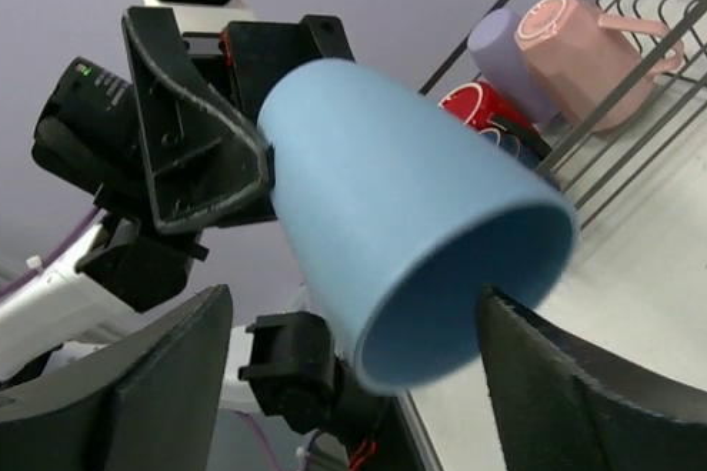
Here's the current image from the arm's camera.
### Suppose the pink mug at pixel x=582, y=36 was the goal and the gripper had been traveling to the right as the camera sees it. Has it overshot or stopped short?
stopped short

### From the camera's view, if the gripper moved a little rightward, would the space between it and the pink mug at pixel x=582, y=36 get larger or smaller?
smaller

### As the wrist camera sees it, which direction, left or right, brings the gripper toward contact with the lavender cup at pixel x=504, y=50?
right

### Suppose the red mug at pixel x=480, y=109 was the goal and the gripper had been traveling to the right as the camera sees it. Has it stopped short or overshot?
stopped short

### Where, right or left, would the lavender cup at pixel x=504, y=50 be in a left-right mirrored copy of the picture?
left

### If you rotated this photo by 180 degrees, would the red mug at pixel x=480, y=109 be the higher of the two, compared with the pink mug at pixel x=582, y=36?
yes

